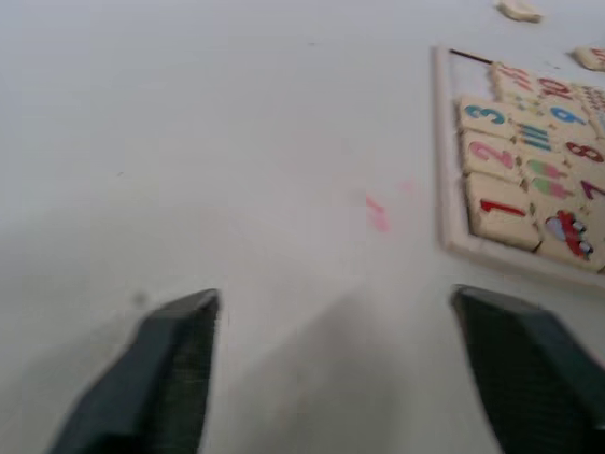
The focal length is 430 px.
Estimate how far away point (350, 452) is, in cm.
10.4
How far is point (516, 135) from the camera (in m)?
0.22
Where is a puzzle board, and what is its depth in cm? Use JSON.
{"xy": [539, 153], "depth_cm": 21.3}
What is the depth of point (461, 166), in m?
0.19
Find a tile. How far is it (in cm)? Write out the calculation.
Pixel: (482, 115)
Edge pixels: (459, 111), (510, 121)
Span in pixels = sqrt((510 - 459)^2 + (121 - 111)^2) = 52 px
Actual span: about 2.9 cm
Depth = focal length * actual span / span in pixels = 430 * 2.9 / 52 = 24.0 cm
